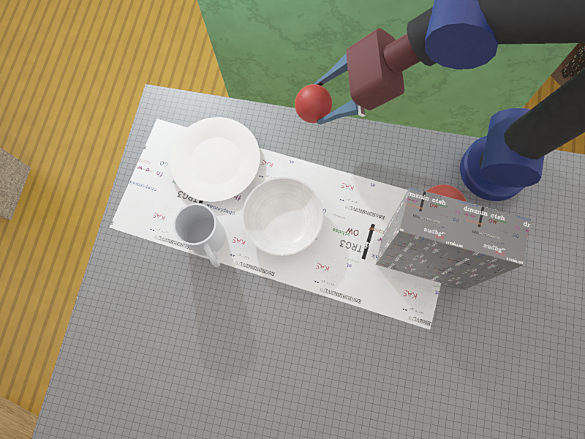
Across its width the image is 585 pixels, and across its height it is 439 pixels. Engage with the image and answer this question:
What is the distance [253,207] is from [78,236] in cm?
128.6

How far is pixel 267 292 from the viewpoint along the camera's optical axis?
0.832 m

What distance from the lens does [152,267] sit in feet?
2.798

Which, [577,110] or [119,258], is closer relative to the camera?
[577,110]

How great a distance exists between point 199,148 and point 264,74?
62.5 cm

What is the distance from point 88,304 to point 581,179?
3.045ft

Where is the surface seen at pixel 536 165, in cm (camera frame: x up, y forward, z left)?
(8.4, 73.0, -38.0)

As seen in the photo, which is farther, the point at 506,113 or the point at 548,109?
the point at 506,113

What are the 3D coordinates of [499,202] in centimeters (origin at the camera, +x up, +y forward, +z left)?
(3.2, 85.9, -37.9)

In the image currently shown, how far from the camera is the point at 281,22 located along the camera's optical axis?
1.196 meters

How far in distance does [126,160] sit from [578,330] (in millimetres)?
873

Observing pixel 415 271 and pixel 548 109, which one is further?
pixel 415 271

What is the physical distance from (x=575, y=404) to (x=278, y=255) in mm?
548

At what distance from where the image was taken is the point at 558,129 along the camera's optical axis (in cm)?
63.8

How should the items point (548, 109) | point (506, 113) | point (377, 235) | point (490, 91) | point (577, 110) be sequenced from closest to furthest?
point (577, 110), point (548, 109), point (506, 113), point (377, 235), point (490, 91)

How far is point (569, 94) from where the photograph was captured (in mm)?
598

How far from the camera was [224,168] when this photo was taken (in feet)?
2.938

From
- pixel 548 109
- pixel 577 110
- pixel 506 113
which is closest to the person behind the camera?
pixel 577 110

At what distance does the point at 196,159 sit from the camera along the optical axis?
903mm

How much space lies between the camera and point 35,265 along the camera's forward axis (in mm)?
1847

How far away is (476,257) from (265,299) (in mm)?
371

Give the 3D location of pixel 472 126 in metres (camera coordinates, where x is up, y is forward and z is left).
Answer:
(0.296, 1.494, -0.576)

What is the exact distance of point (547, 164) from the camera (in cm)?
87.5
